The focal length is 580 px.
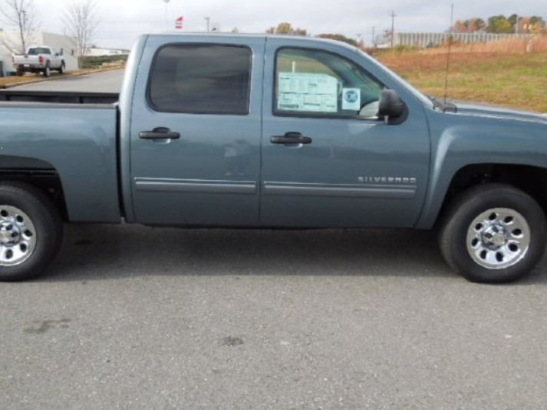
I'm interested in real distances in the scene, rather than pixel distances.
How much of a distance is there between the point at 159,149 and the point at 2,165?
4.36ft

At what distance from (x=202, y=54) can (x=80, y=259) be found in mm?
2058

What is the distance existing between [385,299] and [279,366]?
127 cm

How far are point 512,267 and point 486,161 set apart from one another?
86 cm

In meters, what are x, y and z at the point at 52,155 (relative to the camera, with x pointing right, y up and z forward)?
(-1.67, 0.38, 4.29)

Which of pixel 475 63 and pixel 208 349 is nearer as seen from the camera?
pixel 208 349

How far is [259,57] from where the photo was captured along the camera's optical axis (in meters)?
4.44

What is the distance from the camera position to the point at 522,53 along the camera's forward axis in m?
22.6

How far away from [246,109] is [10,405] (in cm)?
253

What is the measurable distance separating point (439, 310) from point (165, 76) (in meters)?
2.64

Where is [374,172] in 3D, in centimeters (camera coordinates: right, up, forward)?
(75, 24, 443)

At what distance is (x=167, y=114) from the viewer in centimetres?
434

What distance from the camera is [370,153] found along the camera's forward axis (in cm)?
439

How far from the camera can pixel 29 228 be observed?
14.6 feet

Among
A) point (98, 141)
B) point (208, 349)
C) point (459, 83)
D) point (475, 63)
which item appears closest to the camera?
point (208, 349)

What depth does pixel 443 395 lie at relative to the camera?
3164 mm

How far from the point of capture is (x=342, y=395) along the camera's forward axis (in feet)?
10.2

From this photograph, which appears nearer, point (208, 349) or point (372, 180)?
point (208, 349)

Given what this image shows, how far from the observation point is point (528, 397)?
10.5ft

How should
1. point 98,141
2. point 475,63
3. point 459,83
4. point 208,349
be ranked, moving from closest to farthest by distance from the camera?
point 208,349, point 98,141, point 459,83, point 475,63

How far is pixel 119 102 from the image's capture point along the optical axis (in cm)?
441

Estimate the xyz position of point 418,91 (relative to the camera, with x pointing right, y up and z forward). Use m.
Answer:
(1.18, 0.93, 4.82)

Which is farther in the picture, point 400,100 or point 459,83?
point 459,83
